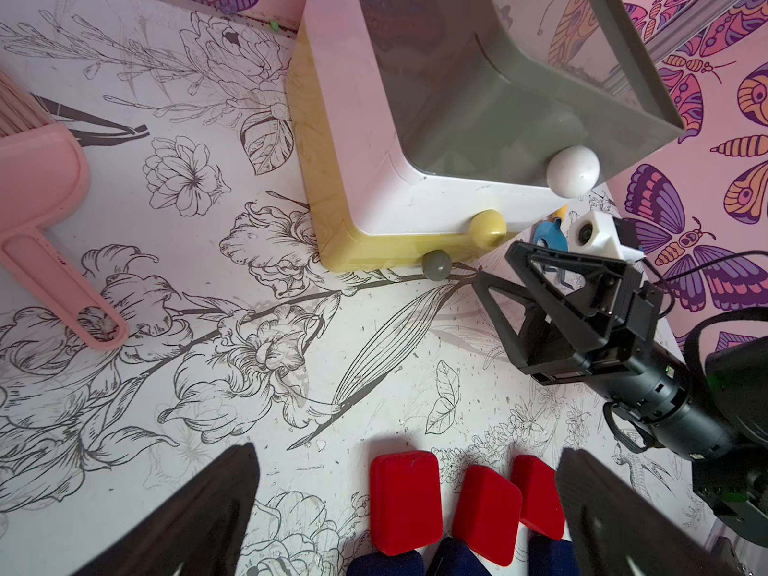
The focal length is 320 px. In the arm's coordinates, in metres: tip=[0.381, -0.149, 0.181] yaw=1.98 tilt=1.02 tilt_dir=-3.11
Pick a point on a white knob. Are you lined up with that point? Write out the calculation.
White knob: at (573, 171)
Going straight down, the gripper lands at: (286, 454)
Error right in the image ≈ 0.101 m
Error up in the image ≈ 0.140 m
Image right, in the arm's axes = (cos(yaw), sin(yaw)) = (cos(1.98), sin(1.98)) = (-0.398, 0.917)
Image up, in the arm's axes = (-sin(yaw), cos(yaw)) = (-0.917, -0.398)
Move = error right × image right + error up × image up = 0.101 × (-0.398, 0.917) + 0.140 × (-0.917, -0.398) = (-0.169, 0.037) m
Goal = tip + move = (0.381, -0.149) + (-0.169, 0.037) = (0.212, -0.112) m
Distance to move = √((-0.169)² + 0.037²) = 0.173 m
Lined up (within 0.02 m)? 0.173 ≥ 0.02, so no
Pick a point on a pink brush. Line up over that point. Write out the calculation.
Pink brush: at (26, 169)
Going straight down, the gripper lands at: (286, 454)
Error right in the image ≈ -0.181 m
Error up in the image ≈ 0.149 m
Image right, in the arm's axes = (cos(yaw), sin(yaw)) = (cos(1.98), sin(1.98)) = (-0.398, 0.917)
Image up, in the arm's axes = (-sin(yaw), cos(yaw)) = (-0.917, -0.398)
Move = error right × image right + error up × image up = -0.181 × (-0.398, 0.917) + 0.149 × (-0.917, -0.398) = (-0.065, -0.225) m
Goal = tip + move = (0.381, -0.149) + (-0.065, -0.225) = (0.316, -0.374) m
Distance to move = √((-0.065)² + (-0.225)²) = 0.234 m
Already lined up (within 0.02 m)? 0.234 ≥ 0.02, so no
